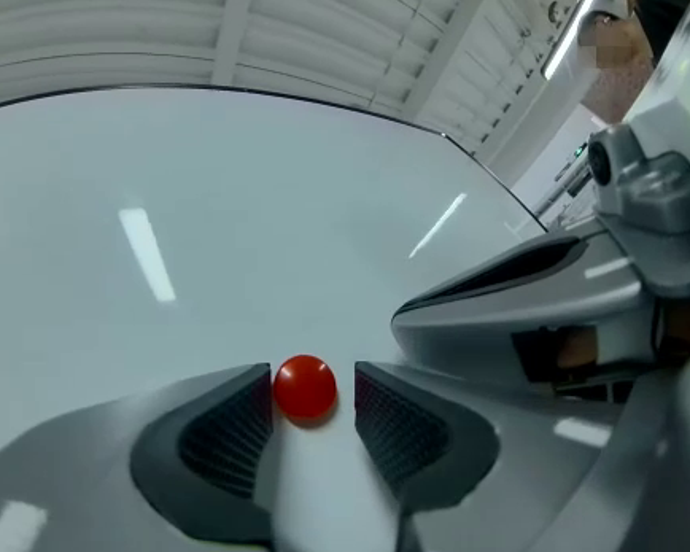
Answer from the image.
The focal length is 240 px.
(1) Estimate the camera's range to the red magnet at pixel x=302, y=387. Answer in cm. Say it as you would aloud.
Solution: ten centimetres
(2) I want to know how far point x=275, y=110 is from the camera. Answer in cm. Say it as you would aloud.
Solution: twenty-seven centimetres
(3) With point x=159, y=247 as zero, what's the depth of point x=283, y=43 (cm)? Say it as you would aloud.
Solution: eighty-five centimetres
